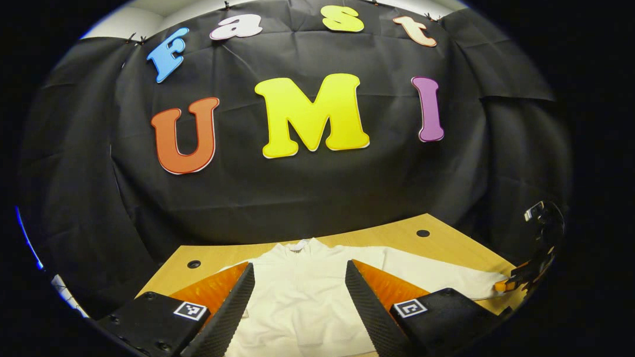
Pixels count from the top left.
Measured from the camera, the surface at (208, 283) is 8.8 cm away.
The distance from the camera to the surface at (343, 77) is 52.6 cm.
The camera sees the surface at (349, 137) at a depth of 57.3 cm.
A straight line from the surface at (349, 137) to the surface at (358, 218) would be 32.7 cm long.
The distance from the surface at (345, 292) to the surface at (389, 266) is 15.8 cm.
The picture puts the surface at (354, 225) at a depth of 66.8 cm.
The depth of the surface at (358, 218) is 66.2 cm.
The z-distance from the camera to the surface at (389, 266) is 43.0 cm.
